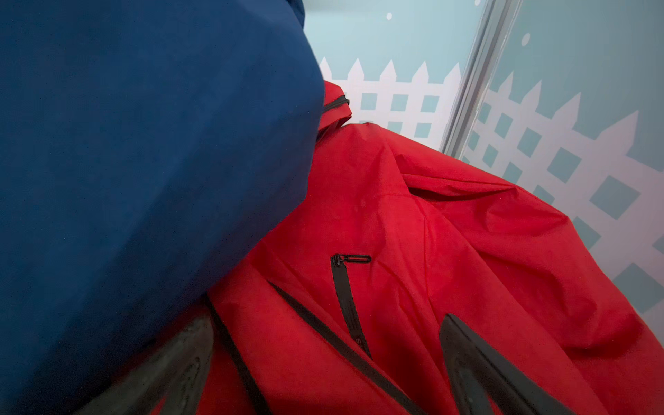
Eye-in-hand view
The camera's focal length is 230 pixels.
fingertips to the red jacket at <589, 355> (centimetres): 22.8
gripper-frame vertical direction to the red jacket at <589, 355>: down
